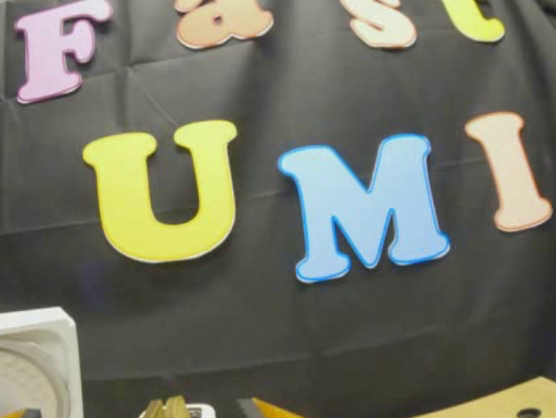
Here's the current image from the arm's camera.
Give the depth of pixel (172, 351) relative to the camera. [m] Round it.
Estimated at 0.86 metres.

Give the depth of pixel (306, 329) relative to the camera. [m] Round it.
Estimated at 0.89 metres.

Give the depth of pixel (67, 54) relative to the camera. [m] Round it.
Estimated at 1.00 metres.

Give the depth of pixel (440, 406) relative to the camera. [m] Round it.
Estimated at 0.86 metres.

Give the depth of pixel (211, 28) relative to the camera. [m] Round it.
Estimated at 1.02 metres.

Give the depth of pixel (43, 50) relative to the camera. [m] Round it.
Estimated at 0.99 metres.

